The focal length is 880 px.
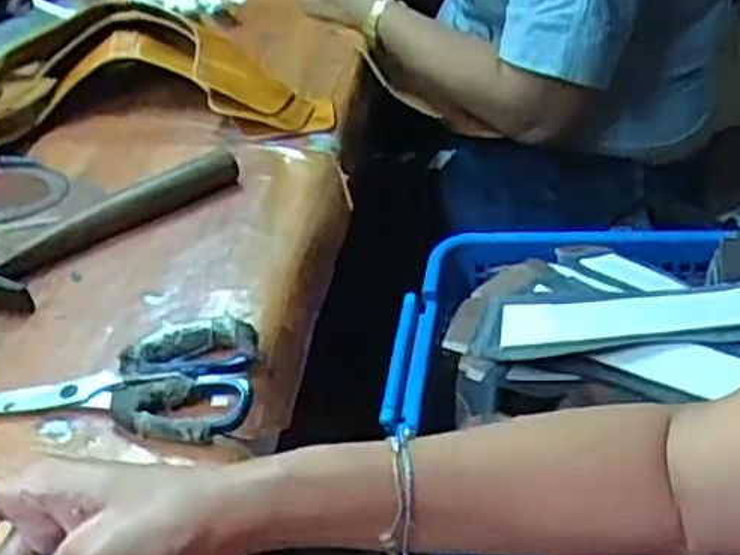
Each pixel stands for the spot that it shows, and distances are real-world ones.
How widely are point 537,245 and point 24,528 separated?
0.51 meters

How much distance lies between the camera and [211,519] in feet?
1.21

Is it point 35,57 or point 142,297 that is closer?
point 142,297

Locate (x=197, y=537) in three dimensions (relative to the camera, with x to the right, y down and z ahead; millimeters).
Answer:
(-72, 109, 370)

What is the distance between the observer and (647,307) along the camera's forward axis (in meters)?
0.64

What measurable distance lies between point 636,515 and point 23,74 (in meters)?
0.74

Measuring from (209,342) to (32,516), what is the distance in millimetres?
186

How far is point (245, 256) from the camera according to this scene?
0.63 meters

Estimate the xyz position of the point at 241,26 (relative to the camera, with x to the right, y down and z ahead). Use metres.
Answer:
(-0.140, -0.274, 0.979)

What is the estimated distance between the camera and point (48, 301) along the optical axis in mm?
612

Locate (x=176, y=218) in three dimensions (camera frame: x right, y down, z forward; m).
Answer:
(-0.144, -0.043, 0.668)

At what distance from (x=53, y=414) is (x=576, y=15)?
0.51 m

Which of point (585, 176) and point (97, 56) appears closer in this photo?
point (97, 56)

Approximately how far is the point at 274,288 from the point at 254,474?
23.7 centimetres

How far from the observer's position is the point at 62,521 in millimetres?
376

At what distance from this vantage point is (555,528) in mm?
422

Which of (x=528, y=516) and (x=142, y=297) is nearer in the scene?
(x=528, y=516)

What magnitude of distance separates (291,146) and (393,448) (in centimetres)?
39.0

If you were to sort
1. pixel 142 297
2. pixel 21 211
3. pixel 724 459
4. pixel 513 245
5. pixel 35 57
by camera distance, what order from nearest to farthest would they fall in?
pixel 724 459 → pixel 142 297 → pixel 21 211 → pixel 513 245 → pixel 35 57

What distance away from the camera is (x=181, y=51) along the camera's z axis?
2.663ft

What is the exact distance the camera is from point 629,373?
606 millimetres

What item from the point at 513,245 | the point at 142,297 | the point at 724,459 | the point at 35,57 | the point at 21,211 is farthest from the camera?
the point at 35,57

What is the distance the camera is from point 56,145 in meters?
0.78
